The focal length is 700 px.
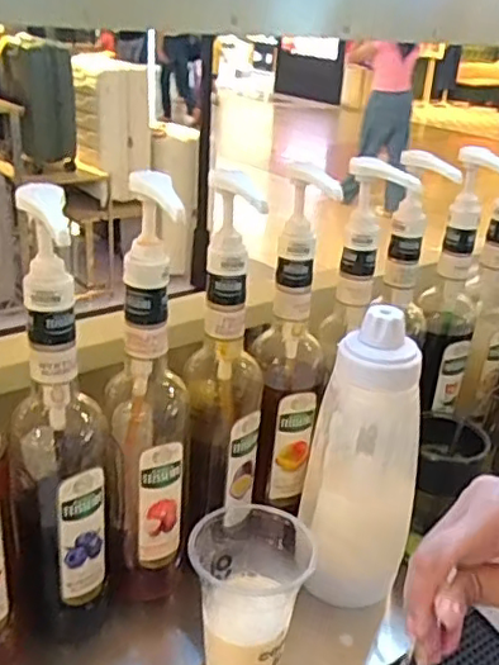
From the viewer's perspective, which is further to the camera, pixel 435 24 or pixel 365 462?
pixel 435 24

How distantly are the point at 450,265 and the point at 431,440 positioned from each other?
7.35 inches

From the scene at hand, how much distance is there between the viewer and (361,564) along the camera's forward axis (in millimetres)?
620

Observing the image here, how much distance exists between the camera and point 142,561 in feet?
1.96

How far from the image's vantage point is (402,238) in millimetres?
689

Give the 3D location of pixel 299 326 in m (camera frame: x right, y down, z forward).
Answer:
(0.045, -0.006, 0.630)

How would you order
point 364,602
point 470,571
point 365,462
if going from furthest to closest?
point 364,602, point 365,462, point 470,571

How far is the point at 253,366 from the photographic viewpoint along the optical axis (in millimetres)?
614

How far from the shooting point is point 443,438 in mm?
741

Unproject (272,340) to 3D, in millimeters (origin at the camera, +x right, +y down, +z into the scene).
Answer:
(22, 7, 653)

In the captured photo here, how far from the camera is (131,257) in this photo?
1.653ft

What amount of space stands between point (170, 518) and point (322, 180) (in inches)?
12.03

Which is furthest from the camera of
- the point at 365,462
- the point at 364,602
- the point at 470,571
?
the point at 364,602

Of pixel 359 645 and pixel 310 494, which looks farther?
pixel 310 494

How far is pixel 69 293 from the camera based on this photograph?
47.6cm

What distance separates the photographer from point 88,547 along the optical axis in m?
0.55

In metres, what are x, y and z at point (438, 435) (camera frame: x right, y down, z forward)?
(0.201, 0.109, 0.743)

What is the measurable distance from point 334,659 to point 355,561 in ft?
0.27

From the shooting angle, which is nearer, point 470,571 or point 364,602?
point 470,571

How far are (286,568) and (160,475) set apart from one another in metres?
0.13

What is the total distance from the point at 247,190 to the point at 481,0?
0.40 m

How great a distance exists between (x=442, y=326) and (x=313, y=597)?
0.32 m

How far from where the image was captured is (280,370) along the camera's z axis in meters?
0.64
